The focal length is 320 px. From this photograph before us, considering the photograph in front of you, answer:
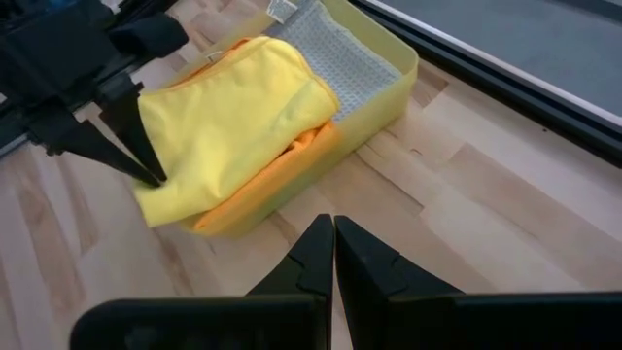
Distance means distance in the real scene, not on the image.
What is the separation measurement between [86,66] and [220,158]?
0.114m

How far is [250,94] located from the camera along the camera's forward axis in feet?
1.056

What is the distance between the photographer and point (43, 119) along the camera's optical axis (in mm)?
203

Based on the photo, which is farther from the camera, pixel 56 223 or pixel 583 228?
pixel 56 223

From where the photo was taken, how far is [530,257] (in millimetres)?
251

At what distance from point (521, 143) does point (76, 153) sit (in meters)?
0.362

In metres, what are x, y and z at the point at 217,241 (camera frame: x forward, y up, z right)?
(0.332, -0.070, -0.096)

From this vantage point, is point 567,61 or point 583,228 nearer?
point 583,228

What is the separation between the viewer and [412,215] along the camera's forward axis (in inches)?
11.39

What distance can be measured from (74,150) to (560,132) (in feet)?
1.286

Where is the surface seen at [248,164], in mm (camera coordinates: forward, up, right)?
(271, 8, -52)

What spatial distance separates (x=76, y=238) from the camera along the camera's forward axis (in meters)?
0.386

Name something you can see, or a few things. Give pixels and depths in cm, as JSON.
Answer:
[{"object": "light grey towel", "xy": [334, 58], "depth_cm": 34.6}, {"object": "orange towel", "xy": [291, 155], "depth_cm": 27.1}, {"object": "yellow towel", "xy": [233, 116], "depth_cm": 31.0}, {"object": "translucent yellow tray", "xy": [374, 102], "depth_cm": 28.3}]

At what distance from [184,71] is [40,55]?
0.174 metres

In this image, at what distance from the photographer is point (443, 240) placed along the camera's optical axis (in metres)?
0.274

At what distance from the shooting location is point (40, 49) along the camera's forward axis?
18.4cm

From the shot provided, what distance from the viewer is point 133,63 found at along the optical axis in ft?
0.800

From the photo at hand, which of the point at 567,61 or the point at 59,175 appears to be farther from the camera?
the point at 567,61
